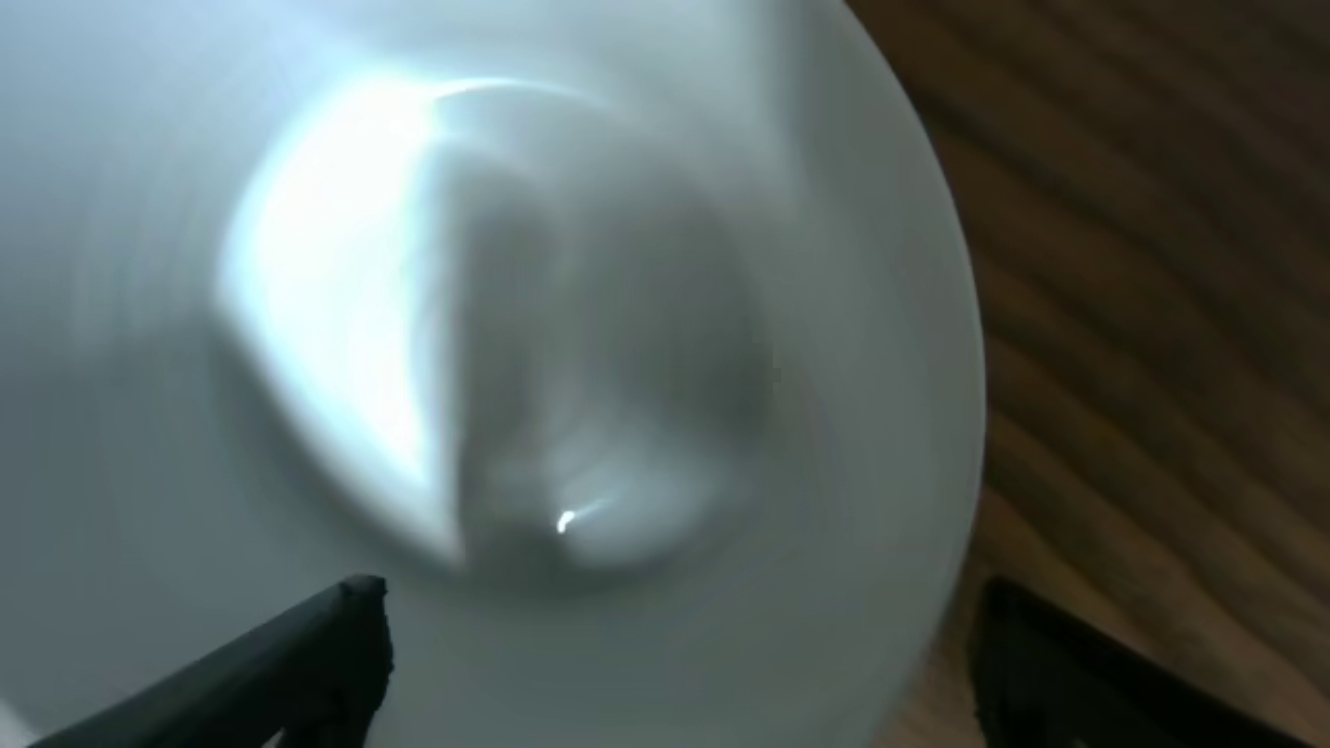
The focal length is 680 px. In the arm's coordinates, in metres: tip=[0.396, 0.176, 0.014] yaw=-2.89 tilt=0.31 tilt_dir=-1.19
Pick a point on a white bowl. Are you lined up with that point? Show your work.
White bowl: pixel (487, 287)
Going straight down, the gripper lands at: (671, 549)
Error right in the picture ≈ -0.031 m
Error up in the picture ≈ 0.045 m
Picture right, in the arm's axes = (cos(yaw), sin(yaw)) = (cos(-2.89), sin(-2.89)) = (-0.969, -0.249)
Picture up, in the arm's axes = (-sin(yaw), cos(yaw)) = (0.249, -0.969)
Move = error right × picture right + error up × picture up = -0.031 × (-0.969, -0.249) + 0.045 × (0.249, -0.969) = (0.041, -0.036) m
Goal = tip + move = (0.396, 0.176) + (0.041, -0.036) = (0.437, 0.140) m
Distance to move = √(0.041² + (-0.036)²) = 0.055 m
Lined up (within 0.02 m)? 0.055 ≥ 0.02, so no
